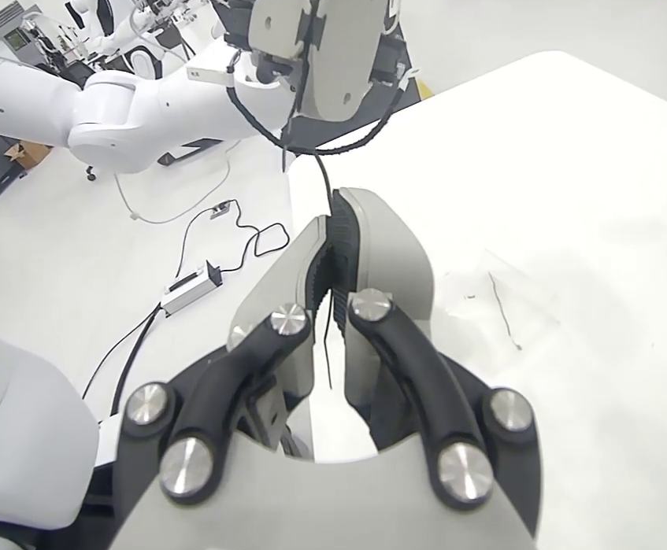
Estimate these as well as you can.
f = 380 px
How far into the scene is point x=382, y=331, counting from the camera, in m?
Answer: 0.086
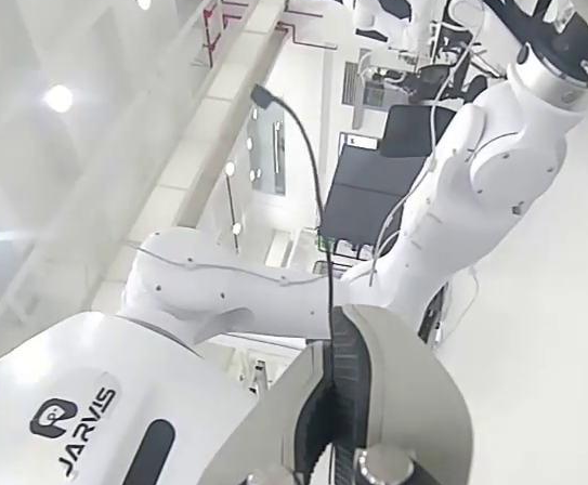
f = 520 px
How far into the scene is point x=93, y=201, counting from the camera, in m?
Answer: 5.132
